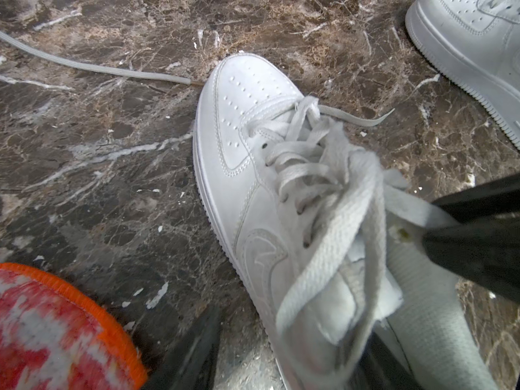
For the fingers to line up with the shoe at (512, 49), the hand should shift 26.2 cm right.
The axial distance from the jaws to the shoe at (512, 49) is 21.8 cm.
